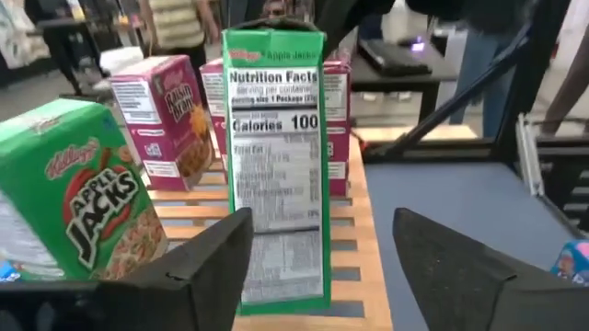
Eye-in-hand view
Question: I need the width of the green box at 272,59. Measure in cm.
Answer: 3.9 centimeters

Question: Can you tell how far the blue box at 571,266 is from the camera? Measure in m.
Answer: 0.276 meters

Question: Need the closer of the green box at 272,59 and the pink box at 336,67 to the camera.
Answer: the green box

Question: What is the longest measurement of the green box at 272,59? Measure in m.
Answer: 0.116 meters

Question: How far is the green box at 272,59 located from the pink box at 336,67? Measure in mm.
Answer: 121 millimeters

